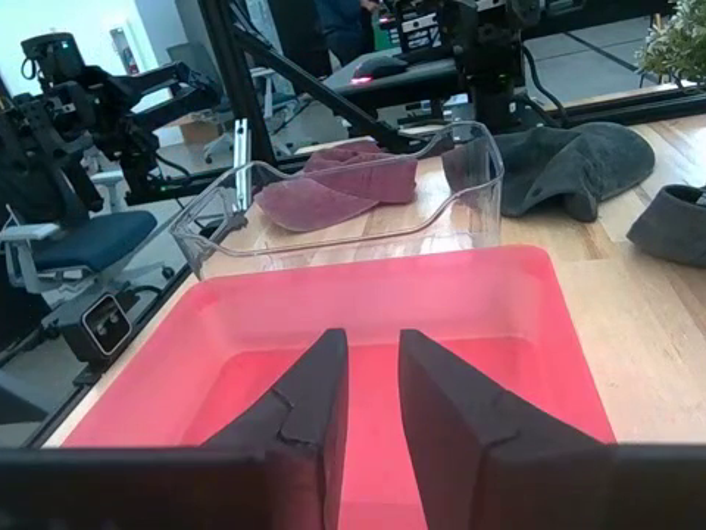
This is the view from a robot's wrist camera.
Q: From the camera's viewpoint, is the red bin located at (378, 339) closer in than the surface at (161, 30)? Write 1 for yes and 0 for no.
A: 1
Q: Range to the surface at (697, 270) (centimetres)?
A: about 36.6 cm
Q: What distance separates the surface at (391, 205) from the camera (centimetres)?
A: about 58.9 cm
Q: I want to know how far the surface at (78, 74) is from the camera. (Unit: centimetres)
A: about 69.8 cm
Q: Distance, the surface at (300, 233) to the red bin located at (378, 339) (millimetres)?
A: about 248 mm
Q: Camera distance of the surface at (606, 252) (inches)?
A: about 16.1 in
